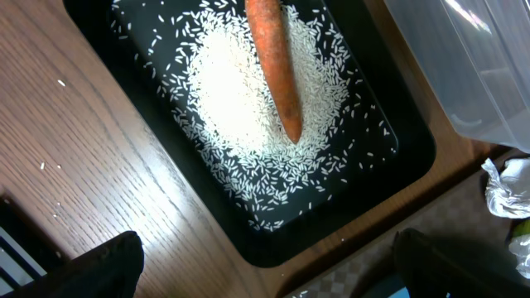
The carrot at <263, 13> — how much sideways and how much up or down to line up? Write numbers in words.
Answer:
Two millimetres to the left, seventy-five millimetres up.
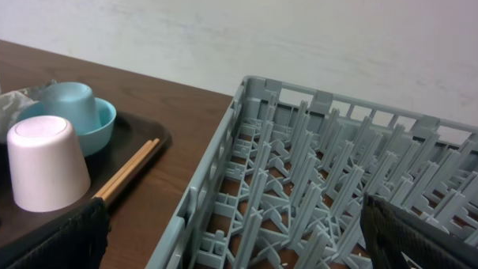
The brown tray at <11, 221> — how much sideways and how much up or down to line up? Write numbers in words.
Answer:
Two hundred nineteen millimetres to the left, one hundred twenty-two millimetres down.
